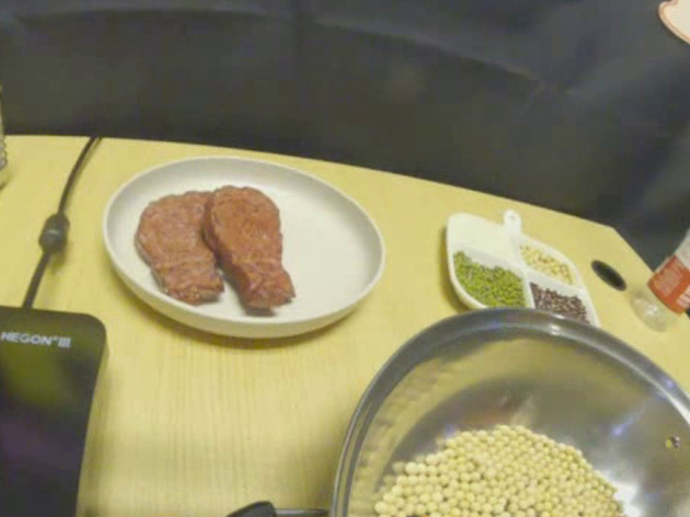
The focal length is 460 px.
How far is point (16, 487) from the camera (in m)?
0.148
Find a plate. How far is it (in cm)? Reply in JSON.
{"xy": [329, 231], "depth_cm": 41.7}
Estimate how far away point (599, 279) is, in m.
0.522
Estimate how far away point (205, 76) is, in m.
0.477
